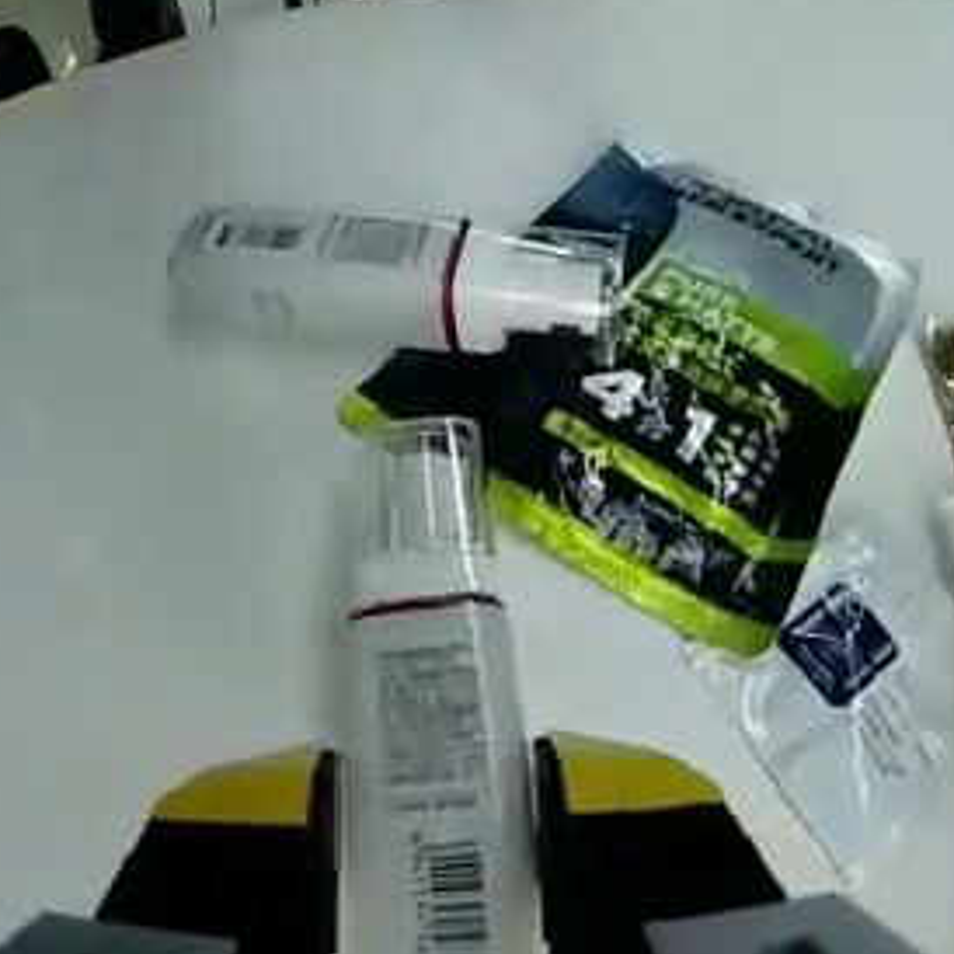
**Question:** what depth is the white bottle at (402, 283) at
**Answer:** Around 17 cm.

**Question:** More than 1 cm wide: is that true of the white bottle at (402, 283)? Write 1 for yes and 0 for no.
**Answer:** 1

